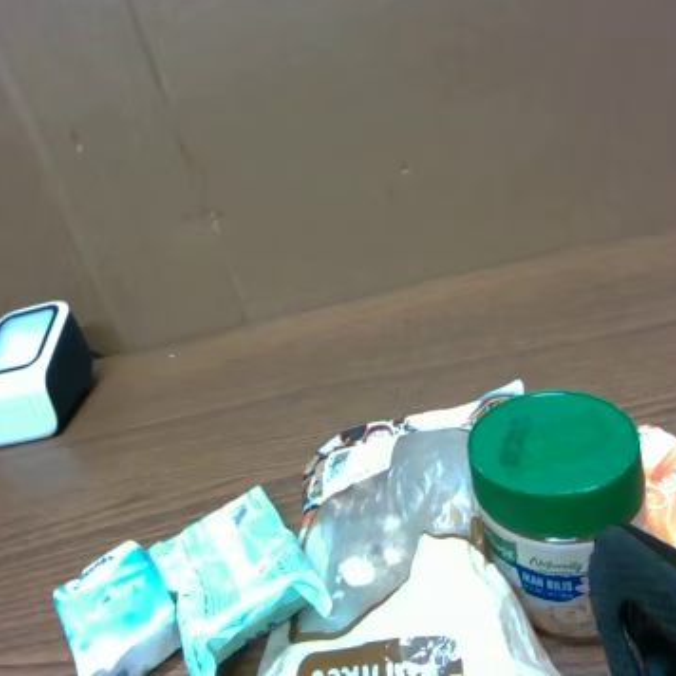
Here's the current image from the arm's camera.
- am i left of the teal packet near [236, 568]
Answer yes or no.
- No
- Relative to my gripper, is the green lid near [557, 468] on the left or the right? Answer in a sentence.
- Relative to my fingers, the green lid near [557, 468] is on my right.
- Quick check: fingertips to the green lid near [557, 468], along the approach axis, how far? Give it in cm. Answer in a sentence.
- In the gripper's forward direction, the gap from the tips to the green lid near [557, 468] measures 11.8 centimetres.
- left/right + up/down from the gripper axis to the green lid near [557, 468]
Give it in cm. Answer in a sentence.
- The sideways and vertical offset from the gripper's axis to the green lid near [557, 468] is 9.8 centimetres right and 7.2 centimetres down.
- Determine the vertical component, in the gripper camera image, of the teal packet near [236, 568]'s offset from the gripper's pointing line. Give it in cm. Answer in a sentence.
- In the wrist view, the vertical jog that puts the tool tip in line with the teal packet near [236, 568] is 17.1 centimetres down.
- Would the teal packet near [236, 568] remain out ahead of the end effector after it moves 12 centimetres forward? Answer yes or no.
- Yes
